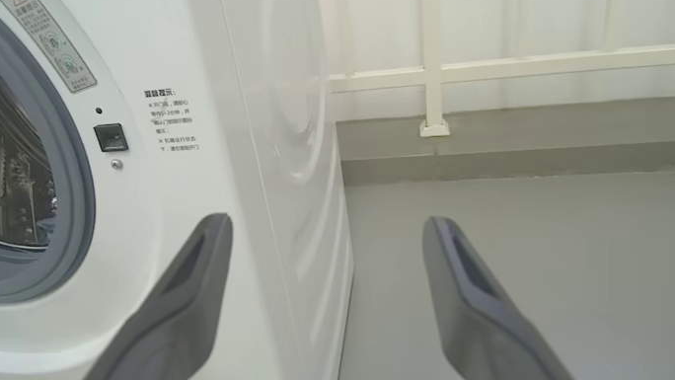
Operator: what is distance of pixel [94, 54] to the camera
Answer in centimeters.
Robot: 33.3 centimeters
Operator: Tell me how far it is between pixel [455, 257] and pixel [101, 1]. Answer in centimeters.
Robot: 29.6 centimeters
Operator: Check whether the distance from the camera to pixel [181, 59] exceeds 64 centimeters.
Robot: nope
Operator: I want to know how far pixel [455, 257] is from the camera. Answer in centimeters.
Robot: 9.6 centimeters
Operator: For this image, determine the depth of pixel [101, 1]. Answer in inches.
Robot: 11.7 inches
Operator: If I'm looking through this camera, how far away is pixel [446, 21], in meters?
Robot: 1.230 meters
